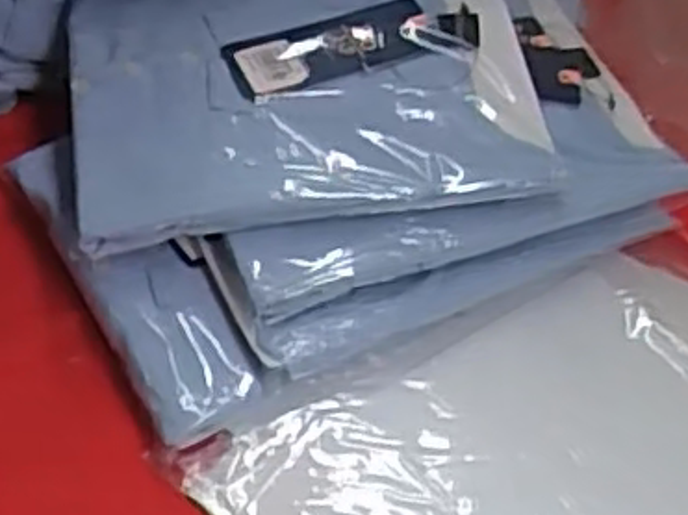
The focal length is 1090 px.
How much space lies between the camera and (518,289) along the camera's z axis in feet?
2.05

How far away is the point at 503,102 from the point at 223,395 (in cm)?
22.0

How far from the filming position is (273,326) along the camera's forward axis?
0.56 meters

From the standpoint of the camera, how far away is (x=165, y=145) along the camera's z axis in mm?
584

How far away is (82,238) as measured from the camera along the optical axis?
555 mm

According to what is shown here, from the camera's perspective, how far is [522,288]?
62.5 centimetres

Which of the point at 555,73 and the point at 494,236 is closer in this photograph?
the point at 494,236

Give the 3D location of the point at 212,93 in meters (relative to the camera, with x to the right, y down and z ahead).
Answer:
(-0.074, -0.091, 0.599)

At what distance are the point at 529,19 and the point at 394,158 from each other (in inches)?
6.60

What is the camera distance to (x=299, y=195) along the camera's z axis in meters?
0.56

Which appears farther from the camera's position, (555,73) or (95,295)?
(555,73)

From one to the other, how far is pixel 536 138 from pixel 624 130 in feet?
0.23

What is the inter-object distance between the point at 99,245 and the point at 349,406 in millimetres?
159

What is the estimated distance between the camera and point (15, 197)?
0.65 m

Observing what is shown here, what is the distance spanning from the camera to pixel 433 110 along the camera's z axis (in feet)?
1.98

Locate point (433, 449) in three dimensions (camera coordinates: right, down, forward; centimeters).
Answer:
(4.6, 10.0, 57.8)

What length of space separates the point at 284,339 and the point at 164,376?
7.0 cm

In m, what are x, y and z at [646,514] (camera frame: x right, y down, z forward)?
(0.152, 0.130, 0.571)

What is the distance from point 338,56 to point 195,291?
0.16m

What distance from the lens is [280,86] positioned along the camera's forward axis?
1.989 ft
